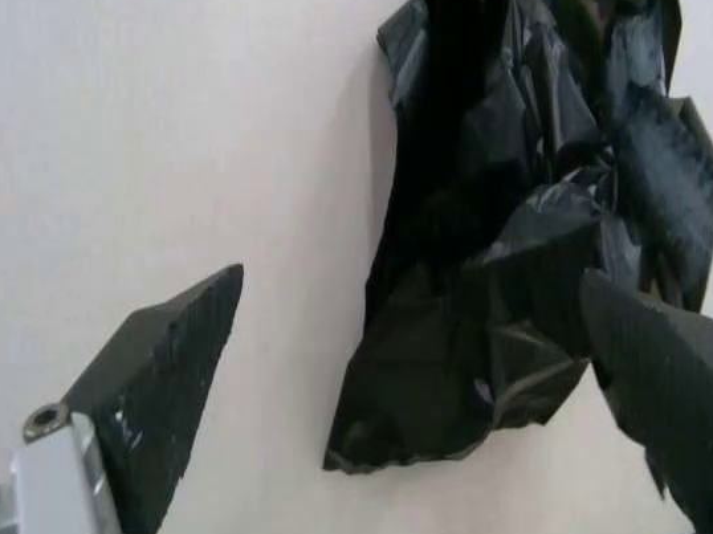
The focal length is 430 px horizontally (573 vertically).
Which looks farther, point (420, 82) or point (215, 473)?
point (215, 473)

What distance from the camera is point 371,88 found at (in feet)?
1.290

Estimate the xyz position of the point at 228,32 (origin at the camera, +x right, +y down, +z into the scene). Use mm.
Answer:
(-100, -139, 347)

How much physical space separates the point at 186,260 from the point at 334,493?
0.256 metres

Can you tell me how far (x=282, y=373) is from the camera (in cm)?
43.1

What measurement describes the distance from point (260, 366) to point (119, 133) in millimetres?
193

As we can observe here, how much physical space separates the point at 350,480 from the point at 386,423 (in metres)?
0.087

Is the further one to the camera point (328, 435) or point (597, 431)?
point (597, 431)

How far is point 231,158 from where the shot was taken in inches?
14.57

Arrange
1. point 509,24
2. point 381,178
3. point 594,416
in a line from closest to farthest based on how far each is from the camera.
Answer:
1. point 509,24
2. point 381,178
3. point 594,416

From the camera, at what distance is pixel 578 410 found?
0.584 m

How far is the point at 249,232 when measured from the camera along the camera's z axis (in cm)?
38.9

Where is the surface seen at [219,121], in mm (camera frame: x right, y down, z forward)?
(-112, -89, 361)

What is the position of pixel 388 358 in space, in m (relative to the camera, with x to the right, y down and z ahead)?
(0.033, 0.067, 0.418)

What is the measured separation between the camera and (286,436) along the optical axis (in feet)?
1.474

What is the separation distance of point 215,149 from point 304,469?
265 millimetres

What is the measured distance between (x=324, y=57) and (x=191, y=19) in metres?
0.106

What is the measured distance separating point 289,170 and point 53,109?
0.575ft

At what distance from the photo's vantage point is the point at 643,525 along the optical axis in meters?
0.709

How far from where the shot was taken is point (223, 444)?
1.404 feet

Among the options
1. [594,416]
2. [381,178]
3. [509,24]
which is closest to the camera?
[509,24]

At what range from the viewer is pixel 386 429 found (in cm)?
44.2

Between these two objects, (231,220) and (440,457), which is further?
(440,457)
